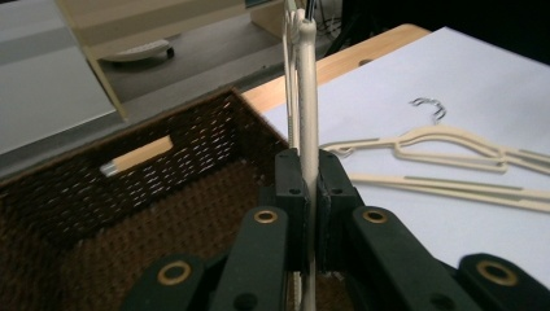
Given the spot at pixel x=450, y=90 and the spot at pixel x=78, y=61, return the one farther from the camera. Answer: The spot at pixel x=78, y=61
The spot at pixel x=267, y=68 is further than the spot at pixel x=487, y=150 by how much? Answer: 128.3 cm
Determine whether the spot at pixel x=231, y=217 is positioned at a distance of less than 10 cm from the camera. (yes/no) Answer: No
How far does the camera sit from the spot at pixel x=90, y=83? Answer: 122.4 cm
